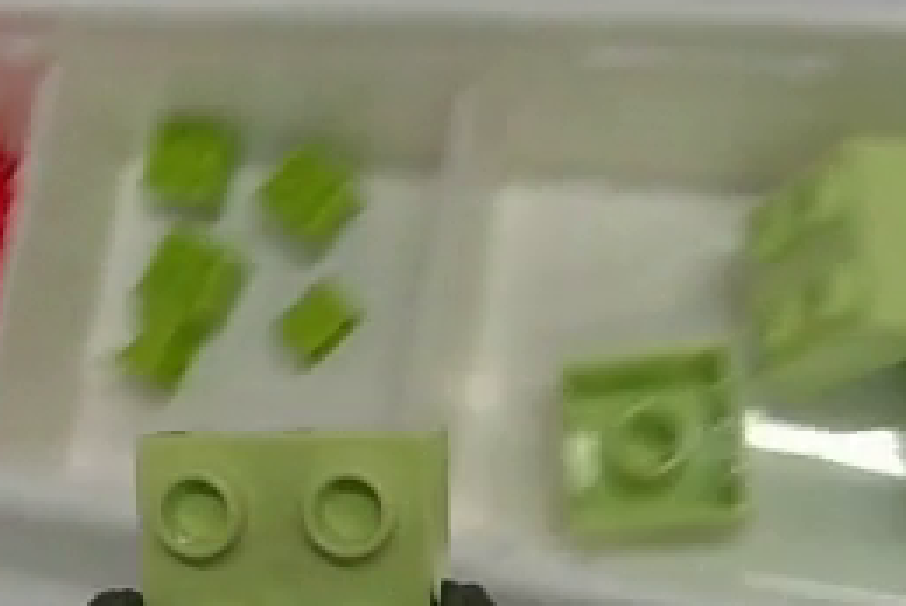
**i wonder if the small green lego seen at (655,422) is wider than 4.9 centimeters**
no

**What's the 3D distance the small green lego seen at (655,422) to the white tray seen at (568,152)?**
5.3 centimeters

